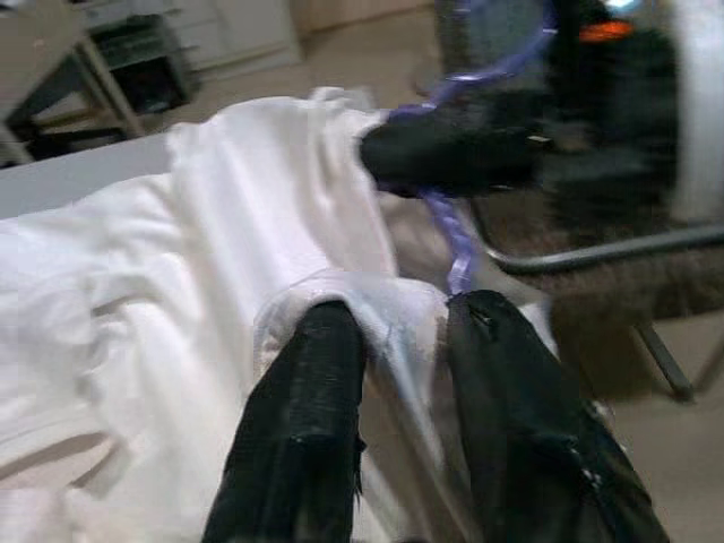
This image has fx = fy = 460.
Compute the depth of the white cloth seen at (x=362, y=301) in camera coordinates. ~3.4 inches.
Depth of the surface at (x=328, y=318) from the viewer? ~3.1 inches.
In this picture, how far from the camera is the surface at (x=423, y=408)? ~3.5 inches.
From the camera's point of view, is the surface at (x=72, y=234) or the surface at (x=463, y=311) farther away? The surface at (x=72, y=234).
